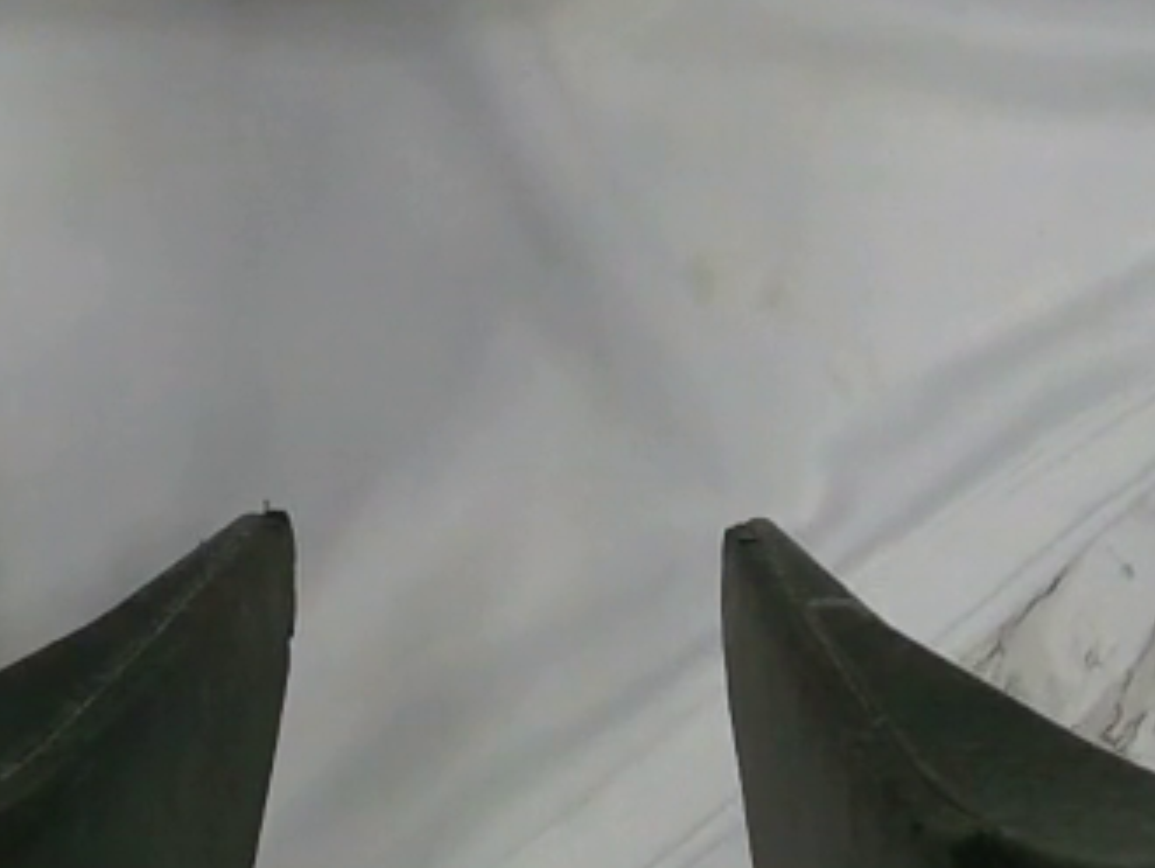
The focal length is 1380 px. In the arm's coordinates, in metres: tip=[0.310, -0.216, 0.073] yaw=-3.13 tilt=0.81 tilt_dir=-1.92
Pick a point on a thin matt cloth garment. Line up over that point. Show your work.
Thin matt cloth garment: pixel (215, 82)
Spot straight below the gripper: (388, 462)
Offset right in the image ~ -0.023 m
Offset up in the image ~ 0.054 m
Image right, in the arm's axes = (cos(yaw), sin(yaw)) = (cos(-3.13), sin(-3.13)) = (-1.000, -0.012)
Image up, in the arm's axes = (-sin(yaw), cos(yaw)) = (0.012, -1.000)
Move = offset right * image right + offset up * image up = -0.023 * (-1.000, -0.012) + 0.054 * (0.012, -1.000) = (0.024, -0.054) m
Goal = tip + move = (0.310, -0.216) + (0.024, -0.054) = (0.334, -0.270) m
Distance to move = sqrt(0.024**2 + (-0.054)**2) = 0.059 m
Already lined up (within 0.02 m)? 0.059 >= 0.02, so no
